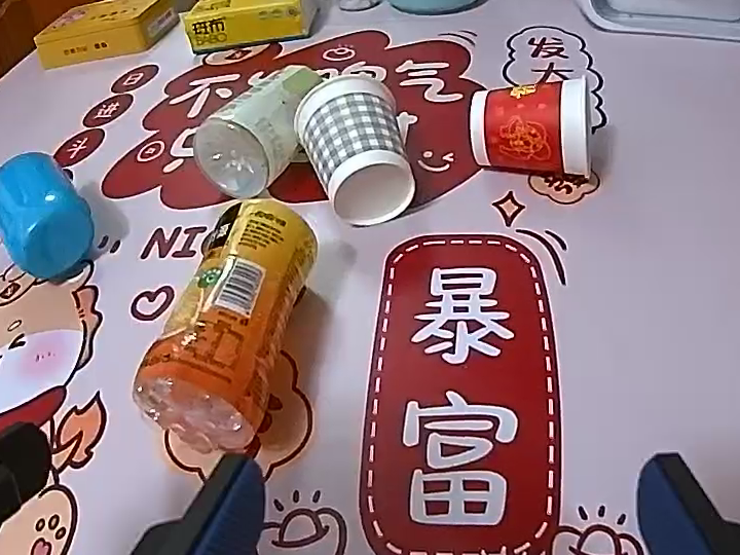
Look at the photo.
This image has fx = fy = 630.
The camera sees the orange juice bottle at a depth of 25.4 cm.
The camera sees the red paper cup at (537, 126) at a depth of 38.8 cm.
The camera sees the grey checked paper cup at (347, 126) at a depth of 37.7 cm.
For the grey checked paper cup at (347, 126), the width is 5.8 cm.
